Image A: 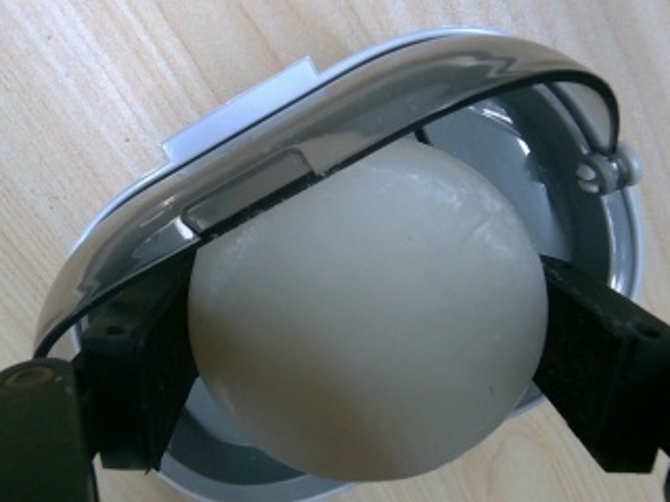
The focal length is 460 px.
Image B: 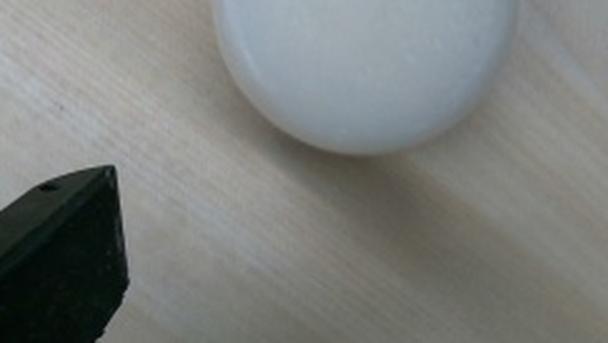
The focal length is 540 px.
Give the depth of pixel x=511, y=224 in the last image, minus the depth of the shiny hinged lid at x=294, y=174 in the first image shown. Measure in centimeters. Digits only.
8.0
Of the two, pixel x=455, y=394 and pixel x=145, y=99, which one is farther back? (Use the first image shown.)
pixel x=145, y=99
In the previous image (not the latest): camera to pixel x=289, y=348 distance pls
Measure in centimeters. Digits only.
7.8
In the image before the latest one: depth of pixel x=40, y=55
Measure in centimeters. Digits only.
12.4
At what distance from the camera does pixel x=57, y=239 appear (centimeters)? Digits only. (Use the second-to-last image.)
14.0
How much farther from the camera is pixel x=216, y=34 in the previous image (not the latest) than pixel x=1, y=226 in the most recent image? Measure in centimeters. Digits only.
5.1
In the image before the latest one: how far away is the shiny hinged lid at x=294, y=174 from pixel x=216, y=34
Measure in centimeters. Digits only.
7.7
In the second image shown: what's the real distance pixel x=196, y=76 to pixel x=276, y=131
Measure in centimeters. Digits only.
2.6
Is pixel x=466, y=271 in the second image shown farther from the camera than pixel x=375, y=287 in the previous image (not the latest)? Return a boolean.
true
